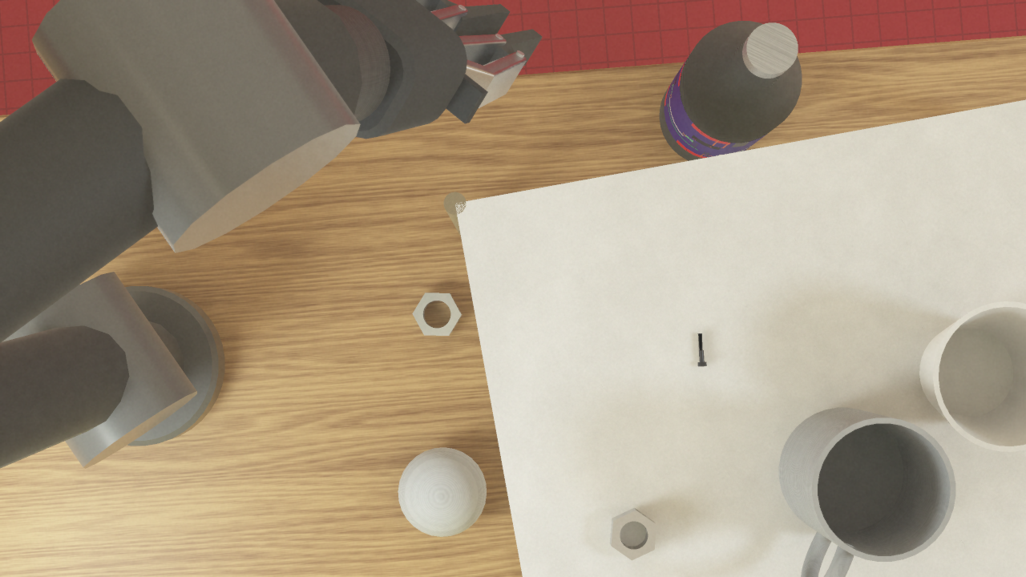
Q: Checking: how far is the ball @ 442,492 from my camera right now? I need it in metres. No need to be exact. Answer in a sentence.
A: It's 1.17m away.
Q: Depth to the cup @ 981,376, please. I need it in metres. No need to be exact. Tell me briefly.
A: Roughly 0.96m.
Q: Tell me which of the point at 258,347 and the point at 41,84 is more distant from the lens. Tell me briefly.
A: Probably the point at 41,84.
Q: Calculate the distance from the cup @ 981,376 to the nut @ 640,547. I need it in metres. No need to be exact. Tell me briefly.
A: Around 0.23m.
